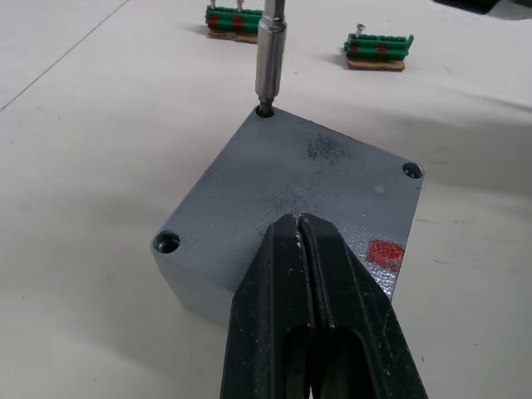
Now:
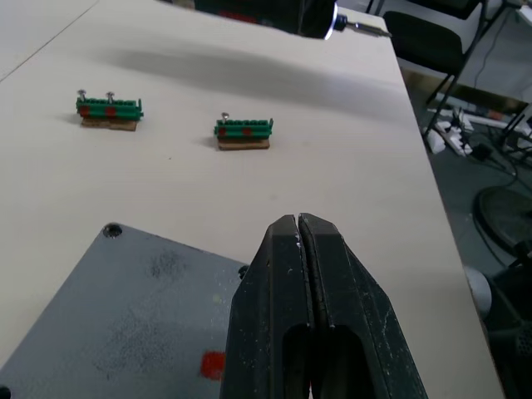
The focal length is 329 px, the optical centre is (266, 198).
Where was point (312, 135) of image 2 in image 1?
[454, 61]
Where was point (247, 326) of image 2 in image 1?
on the gripper
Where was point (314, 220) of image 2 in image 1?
on the gripper
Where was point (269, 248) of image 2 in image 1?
on the gripper
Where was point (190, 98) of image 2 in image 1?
[316, 14]
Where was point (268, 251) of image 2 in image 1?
on the gripper
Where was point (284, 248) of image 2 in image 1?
on the gripper
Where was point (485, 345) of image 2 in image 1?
out of view
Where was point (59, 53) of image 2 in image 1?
out of view
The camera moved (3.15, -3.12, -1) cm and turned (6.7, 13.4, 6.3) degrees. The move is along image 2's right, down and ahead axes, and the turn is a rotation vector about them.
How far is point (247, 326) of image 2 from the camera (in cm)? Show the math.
In image 1: it moves with the camera, so can't triangulate
Estimated depth ~ 6.0 cm
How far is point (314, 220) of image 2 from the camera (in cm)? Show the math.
In image 1: it moves with the camera, so can't triangulate
Estimated depth ~ 8.4 cm
